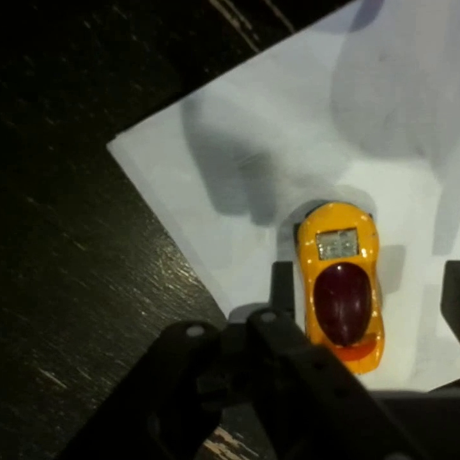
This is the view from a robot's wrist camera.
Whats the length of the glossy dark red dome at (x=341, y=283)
0.032 metres.

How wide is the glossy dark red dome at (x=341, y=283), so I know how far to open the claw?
0.021 metres.

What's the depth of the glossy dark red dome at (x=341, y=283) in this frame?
0.173 metres.

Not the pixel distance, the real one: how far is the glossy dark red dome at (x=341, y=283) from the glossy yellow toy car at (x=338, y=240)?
0.016 metres.

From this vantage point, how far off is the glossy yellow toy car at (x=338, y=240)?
0.171 metres.

